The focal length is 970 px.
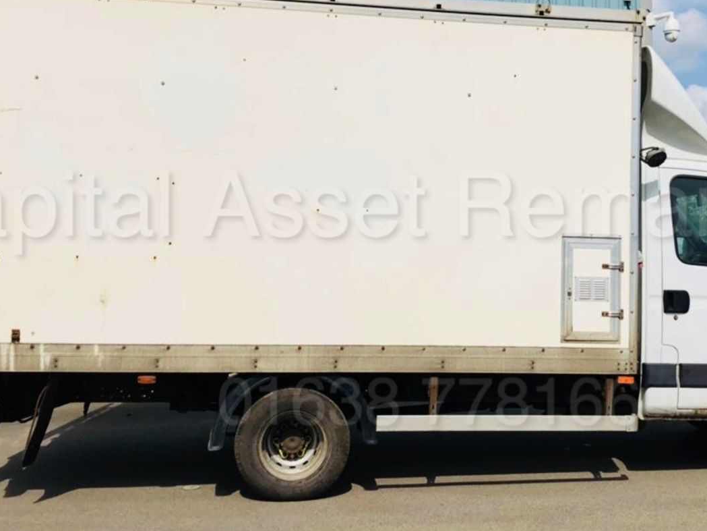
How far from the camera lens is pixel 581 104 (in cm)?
639

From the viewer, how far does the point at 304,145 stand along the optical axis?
630 centimetres

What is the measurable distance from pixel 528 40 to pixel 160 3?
2.41 m

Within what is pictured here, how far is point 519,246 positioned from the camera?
638 centimetres

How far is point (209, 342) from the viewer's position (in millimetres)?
6312

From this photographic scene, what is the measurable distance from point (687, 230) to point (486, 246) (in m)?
1.49

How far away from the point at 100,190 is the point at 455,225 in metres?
2.28

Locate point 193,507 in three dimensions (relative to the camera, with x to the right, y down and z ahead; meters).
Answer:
(-1.03, 1.57, 6.54)

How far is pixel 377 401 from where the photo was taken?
21.7ft

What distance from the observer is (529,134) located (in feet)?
20.9

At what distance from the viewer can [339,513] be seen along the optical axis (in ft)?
20.6

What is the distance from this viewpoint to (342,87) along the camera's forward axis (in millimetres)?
6298

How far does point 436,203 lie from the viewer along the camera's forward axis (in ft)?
20.8

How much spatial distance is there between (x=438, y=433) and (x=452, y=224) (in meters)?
3.05

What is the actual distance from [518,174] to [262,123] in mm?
1718

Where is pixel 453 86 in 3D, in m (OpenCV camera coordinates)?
(0.67, -1.19, 6.33)

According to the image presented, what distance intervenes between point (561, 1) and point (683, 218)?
26.9ft

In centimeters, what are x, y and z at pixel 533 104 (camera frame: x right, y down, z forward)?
(121, -108, 637)
